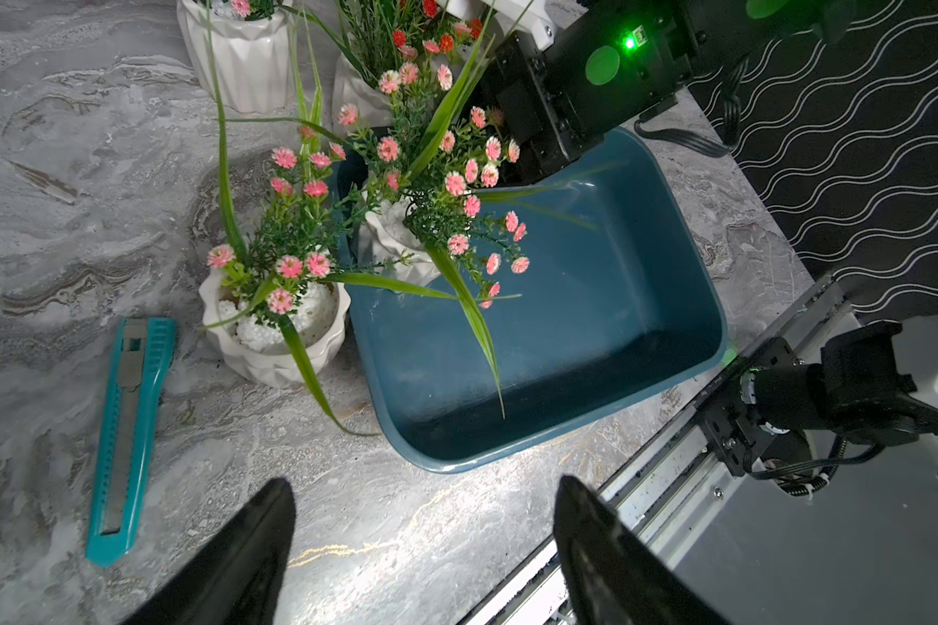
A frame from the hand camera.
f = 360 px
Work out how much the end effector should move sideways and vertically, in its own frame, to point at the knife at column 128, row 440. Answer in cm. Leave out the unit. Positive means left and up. [+19.3, -8.9]
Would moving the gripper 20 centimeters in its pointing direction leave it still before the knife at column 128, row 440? Nope
